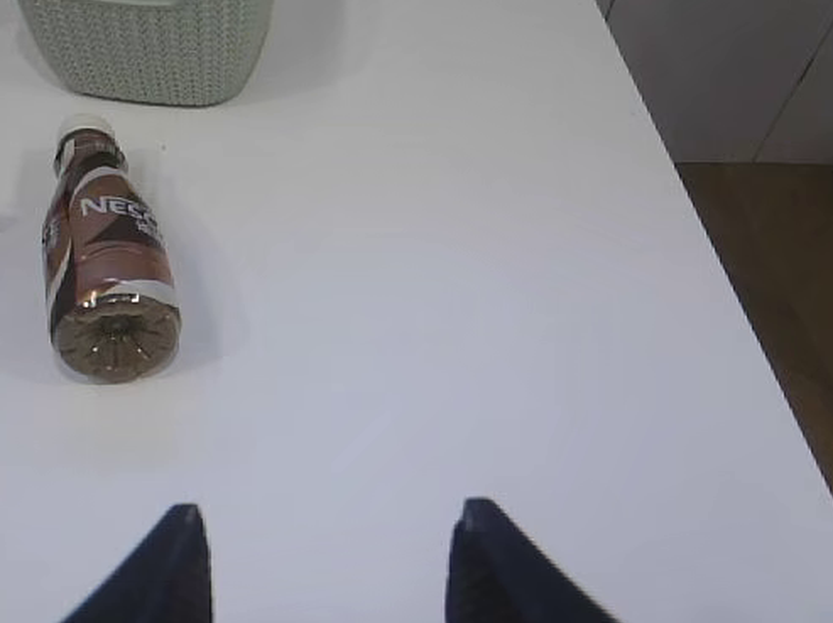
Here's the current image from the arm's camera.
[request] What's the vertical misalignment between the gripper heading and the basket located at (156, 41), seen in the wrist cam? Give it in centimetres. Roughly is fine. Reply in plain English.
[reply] You need 4 centimetres up.
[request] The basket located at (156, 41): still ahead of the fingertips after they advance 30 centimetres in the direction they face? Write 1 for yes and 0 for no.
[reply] 1
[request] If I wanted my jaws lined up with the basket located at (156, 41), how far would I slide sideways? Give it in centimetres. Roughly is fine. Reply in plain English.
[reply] Approximately 9 centimetres to the left.
